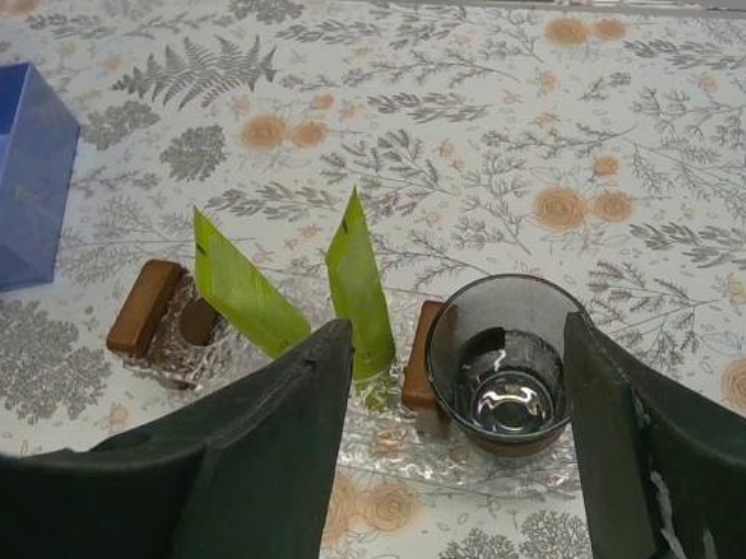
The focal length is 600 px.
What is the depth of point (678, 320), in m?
0.404
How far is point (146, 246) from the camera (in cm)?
46.0
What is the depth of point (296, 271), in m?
0.441
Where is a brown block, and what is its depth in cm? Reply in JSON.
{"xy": [131, 335], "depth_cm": 32.7}
